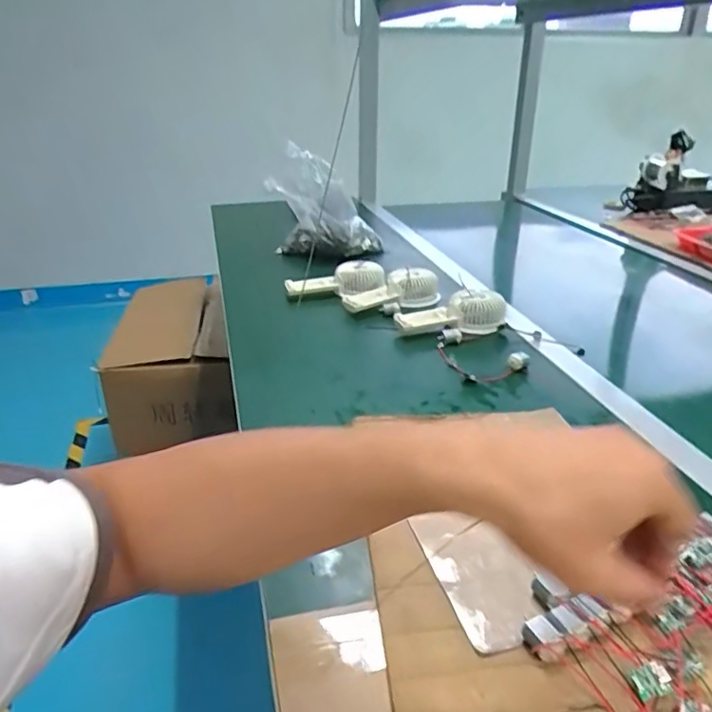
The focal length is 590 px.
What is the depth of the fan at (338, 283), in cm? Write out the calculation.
Edges: (286, 294), (383, 268)
Real span ≈ 16.5 cm
Apparent span = √((383 - 286)² + (294 - 268)²) = 100 px
Distance = focal length × real span / apparent span = 590 × 16.5 / 100 = 97.3 cm
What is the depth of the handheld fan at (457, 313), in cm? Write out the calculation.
Edges: (394, 315), (506, 314)
Real span ≈ 15.9 cm
Apparent span = √((506 - 394)² + (315 - 314)²) = 112 px
Distance = focal length × real span / apparent span = 590 × 15.9 / 112 = 83.8 cm
